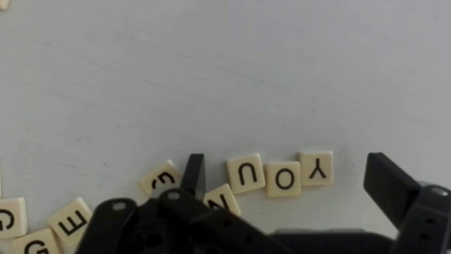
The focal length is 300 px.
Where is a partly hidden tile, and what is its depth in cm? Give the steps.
Pixel: (4, 224)
Opposite edges: (1, 199), (5, 238)
Size in the image = sqrt((5 - 1)^2 + (238 - 199)^2) = 39 px
Physical size: about 1.9 cm
Depth = focal length * physical size / size in the image = 300 * 1.9 / 39 = 14.6 cm
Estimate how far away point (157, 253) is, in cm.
11.6
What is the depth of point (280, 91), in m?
0.164
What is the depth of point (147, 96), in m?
0.154
